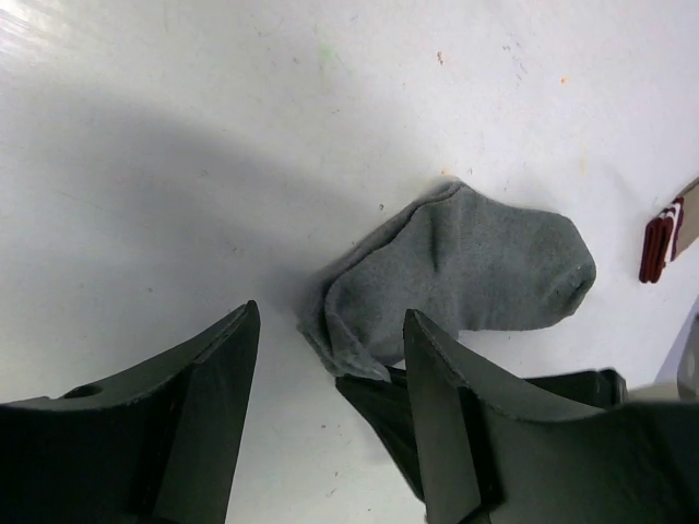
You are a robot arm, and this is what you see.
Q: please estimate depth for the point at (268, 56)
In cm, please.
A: Estimated at 15.8 cm.
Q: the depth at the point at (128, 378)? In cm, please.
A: Depth: 8.3 cm.
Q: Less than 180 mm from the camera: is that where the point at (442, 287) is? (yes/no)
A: No
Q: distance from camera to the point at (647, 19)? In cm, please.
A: The camera is 29.2 cm from the point at (647, 19).
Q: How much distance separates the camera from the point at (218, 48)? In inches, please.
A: Looks like 5.8 in.
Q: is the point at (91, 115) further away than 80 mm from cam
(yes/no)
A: Yes
